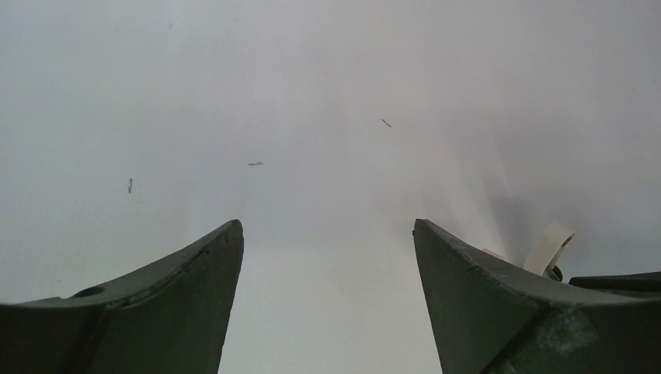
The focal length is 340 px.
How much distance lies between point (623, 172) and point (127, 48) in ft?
1.77

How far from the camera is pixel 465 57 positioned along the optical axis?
39.5 cm

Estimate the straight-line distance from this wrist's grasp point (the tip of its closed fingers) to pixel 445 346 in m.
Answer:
0.07

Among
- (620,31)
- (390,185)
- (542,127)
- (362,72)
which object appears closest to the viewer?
(390,185)

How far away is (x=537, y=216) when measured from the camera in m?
0.34

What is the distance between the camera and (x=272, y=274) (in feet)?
0.87

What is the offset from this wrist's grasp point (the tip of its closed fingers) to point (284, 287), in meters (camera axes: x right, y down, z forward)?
(-0.036, 0.059, 0.113)

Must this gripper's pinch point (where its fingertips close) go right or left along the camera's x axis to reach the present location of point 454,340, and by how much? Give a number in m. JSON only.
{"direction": "right", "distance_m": 0.039}

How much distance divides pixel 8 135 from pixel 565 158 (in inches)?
20.69

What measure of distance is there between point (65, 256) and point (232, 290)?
0.19 metres

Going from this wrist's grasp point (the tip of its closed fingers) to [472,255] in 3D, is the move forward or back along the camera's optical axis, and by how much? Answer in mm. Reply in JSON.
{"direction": "back", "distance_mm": 48}

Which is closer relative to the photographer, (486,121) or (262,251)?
(262,251)

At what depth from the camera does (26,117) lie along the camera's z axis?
0.27m

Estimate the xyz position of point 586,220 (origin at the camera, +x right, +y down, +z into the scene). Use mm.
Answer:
(263, 31, 346)

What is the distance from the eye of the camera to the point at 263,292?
25.9cm

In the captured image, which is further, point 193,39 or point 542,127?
point 542,127

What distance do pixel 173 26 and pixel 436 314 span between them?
0.35 m

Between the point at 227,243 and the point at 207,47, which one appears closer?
the point at 227,243

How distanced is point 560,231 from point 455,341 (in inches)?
8.07

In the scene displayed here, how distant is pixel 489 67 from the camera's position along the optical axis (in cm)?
39.7

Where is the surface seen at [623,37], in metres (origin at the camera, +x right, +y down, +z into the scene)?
(0.412, -0.218, 0.474)

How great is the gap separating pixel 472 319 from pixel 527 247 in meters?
0.27

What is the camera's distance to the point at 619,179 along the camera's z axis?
37.5cm

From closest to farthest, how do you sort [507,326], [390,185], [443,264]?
1. [507,326]
2. [443,264]
3. [390,185]

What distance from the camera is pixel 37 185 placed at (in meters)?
0.25

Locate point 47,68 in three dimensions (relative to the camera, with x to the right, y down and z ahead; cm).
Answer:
(-24.7, -10.6, 28.8)

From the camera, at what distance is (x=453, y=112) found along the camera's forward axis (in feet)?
1.19
